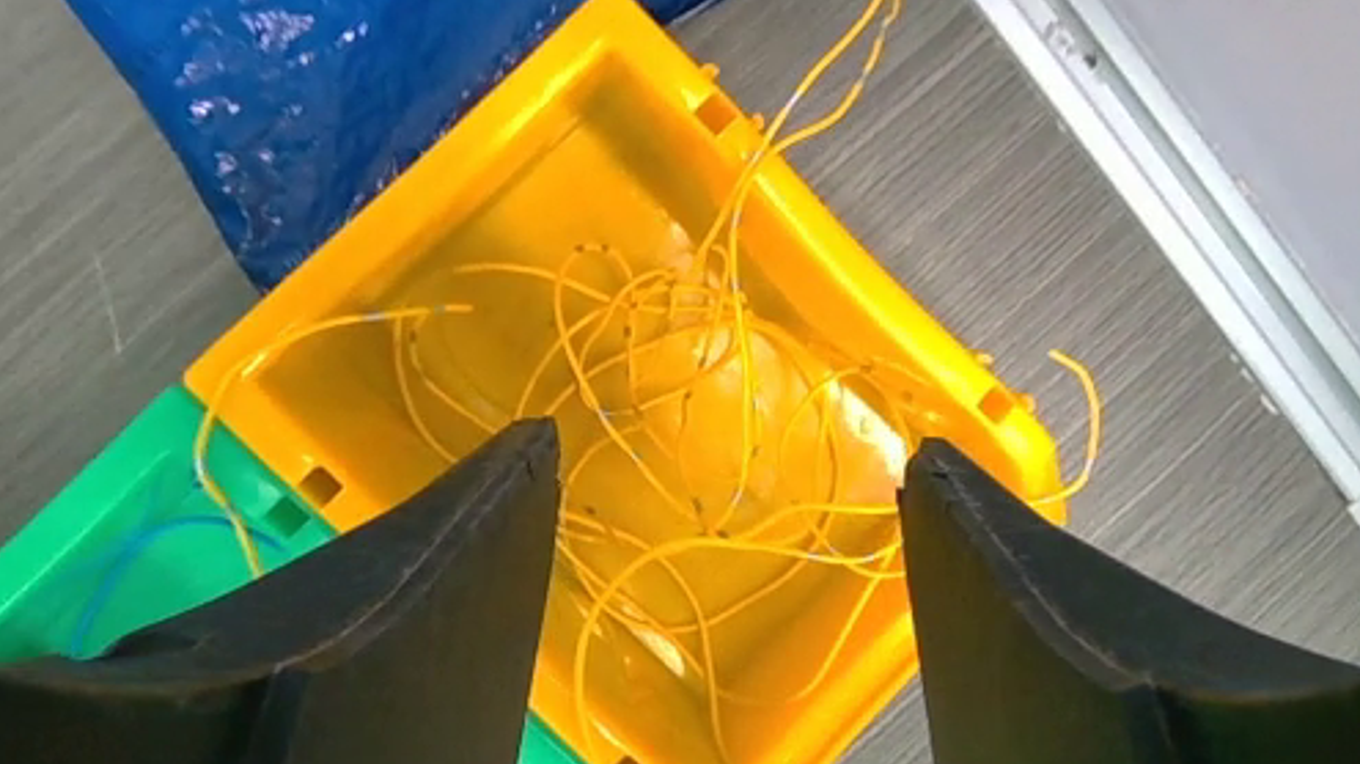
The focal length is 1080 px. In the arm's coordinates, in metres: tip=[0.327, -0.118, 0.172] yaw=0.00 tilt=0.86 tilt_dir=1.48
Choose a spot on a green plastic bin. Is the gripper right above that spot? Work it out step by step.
Green plastic bin: at (133, 518)
Spot straight below the gripper: (679, 377)
Error right in the picture ≈ -0.114 m
Error up in the picture ≈ -0.024 m
Picture right, in the arm's axes = (cos(yaw), sin(yaw)) = (cos(0.00), sin(0.00)) = (1.000, 0.000)
Picture up, in the arm's axes = (-sin(yaw), cos(yaw)) = (0.000, 1.000)
Move = error right × picture right + error up × picture up = -0.114 × (1.000, 0.000) + (-0.024) × (0.000, 1.000) = (-0.114, -0.024) m
Target = tip + move = (0.327, -0.118) + (-0.114, -0.024) = (0.213, -0.142) m
Length of the move = √((-0.114)² + (-0.024)²) = 0.116 m
Lined up (within 0.02 m)? 0.116 ≥ 0.02, so no
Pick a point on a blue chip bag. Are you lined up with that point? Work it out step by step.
Blue chip bag: at (298, 37)
Spot straight below the gripper: (679, 377)
Error right in the picture ≈ -0.095 m
Error up in the picture ≈ 0.086 m
Picture right, in the arm's axes = (cos(yaw), sin(yaw)) = (cos(0.00), sin(0.00)) = (1.000, 0.000)
Picture up, in the arm's axes = (-sin(yaw), cos(yaw)) = (0.000, 1.000)
Move = error right × picture right + error up × picture up = -0.095 × (1.000, 0.000) + 0.086 × (0.000, 1.000) = (-0.095, 0.086) m
Target = tip + move = (0.327, -0.118) + (-0.095, 0.086) = (0.232, -0.032) m
Length of the move = √((-0.095)² + 0.086²) = 0.128 m
Lined up (within 0.02 m)? 0.128 ≥ 0.02, so no
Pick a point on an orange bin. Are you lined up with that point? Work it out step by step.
Orange bin: at (592, 174)
Spot straight below the gripper: (679, 377)
Error right in the picture ≈ -0.024 m
Error up in the picture ≈ 0.056 m
Picture right, in the arm's axes = (cos(yaw), sin(yaw)) = (cos(0.00), sin(0.00)) = (1.000, 0.000)
Picture up, in the arm's axes = (-sin(yaw), cos(yaw)) = (0.000, 1.000)
Move = error right × picture right + error up × picture up = -0.024 × (1.000, 0.000) + 0.056 × (0.000, 1.000) = (-0.024, 0.056) m
Target = tip + move = (0.327, -0.118) + (-0.024, 0.056) = (0.303, -0.062) m
Length of the move = √((-0.024)² + 0.056²) = 0.061 m
Lined up (within 0.02 m)? 0.061 ≥ 0.02, so no
